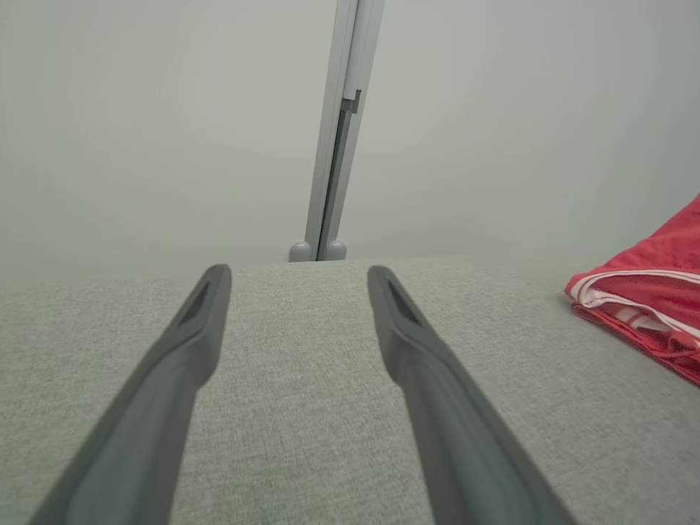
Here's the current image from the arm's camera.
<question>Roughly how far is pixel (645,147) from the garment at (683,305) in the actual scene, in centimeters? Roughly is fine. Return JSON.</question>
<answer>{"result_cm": 76}</answer>
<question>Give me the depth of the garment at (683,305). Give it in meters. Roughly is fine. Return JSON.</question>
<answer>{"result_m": 0.28}</answer>
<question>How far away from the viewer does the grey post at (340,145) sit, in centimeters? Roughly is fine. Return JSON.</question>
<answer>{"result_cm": 59}</answer>
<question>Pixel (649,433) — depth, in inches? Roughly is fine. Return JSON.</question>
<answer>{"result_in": 8}</answer>
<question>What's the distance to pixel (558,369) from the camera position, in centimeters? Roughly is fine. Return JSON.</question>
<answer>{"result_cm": 25}</answer>
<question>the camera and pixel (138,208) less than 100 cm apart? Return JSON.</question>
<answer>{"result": true}</answer>
